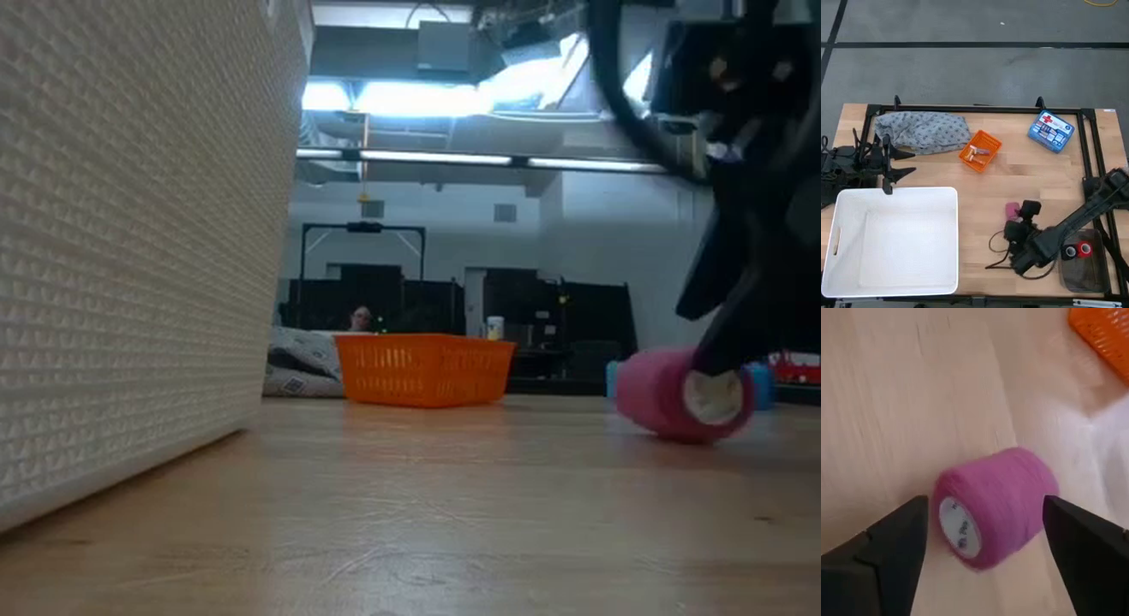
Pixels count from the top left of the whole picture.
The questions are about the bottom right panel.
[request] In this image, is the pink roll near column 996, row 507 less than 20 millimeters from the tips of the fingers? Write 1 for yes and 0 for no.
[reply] 1
